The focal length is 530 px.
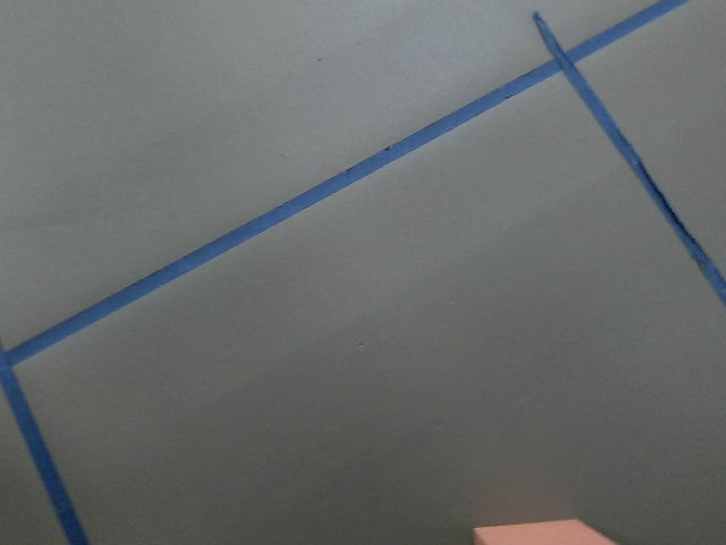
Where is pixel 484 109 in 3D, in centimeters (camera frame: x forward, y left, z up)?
(34.7, -8.0, 10.9)

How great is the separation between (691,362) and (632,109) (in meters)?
0.166

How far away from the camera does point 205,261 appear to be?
32.4 cm

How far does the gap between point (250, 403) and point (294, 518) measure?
69mm

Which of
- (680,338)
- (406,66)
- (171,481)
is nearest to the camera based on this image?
(171,481)

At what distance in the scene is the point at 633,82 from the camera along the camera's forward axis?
0.352 m

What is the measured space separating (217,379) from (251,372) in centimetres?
2.0

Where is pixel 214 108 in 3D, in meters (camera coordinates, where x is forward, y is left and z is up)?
(0.344, 0.097, 0.109)

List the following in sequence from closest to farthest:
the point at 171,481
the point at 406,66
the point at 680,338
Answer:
the point at 171,481 → the point at 680,338 → the point at 406,66

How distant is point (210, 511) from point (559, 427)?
206 millimetres

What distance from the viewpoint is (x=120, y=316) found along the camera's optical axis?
1.040ft

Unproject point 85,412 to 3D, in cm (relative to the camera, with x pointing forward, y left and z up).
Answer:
(30.6, 16.1, -8.0)

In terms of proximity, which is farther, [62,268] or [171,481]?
[62,268]

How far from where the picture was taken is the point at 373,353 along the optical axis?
0.315 m

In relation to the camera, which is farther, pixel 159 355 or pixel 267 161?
pixel 267 161

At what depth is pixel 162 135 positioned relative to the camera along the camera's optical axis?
0.339 metres

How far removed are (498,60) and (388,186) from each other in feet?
0.382

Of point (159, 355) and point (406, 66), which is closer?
point (159, 355)

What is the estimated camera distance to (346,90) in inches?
13.69

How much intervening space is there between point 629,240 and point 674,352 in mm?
73

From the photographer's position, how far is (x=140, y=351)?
313 millimetres

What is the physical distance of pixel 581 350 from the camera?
31.8cm

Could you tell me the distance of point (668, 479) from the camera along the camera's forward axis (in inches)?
11.99
